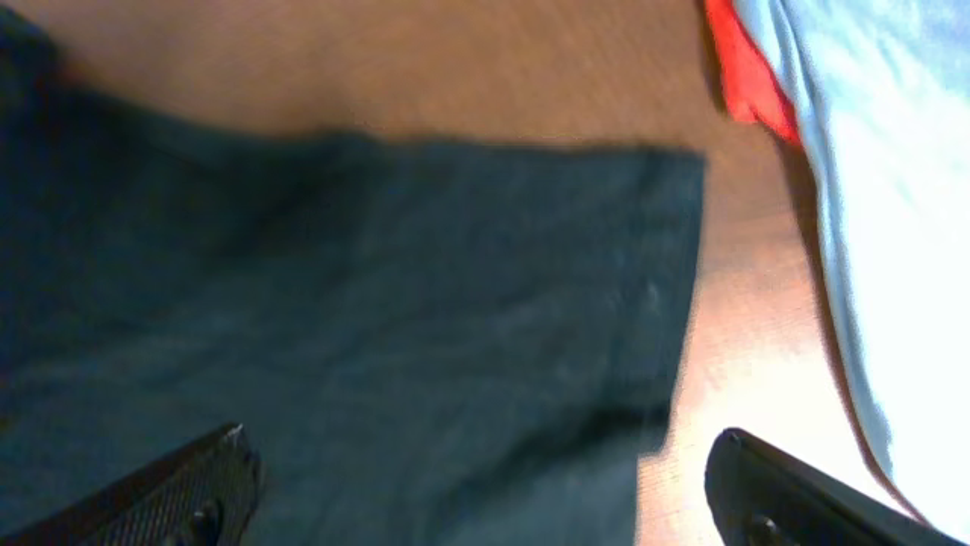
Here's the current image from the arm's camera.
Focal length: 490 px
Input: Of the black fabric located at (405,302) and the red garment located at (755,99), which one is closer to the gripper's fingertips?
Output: the black fabric
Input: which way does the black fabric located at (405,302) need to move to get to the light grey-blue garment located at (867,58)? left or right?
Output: right
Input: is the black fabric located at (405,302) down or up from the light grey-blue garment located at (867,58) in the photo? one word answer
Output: down
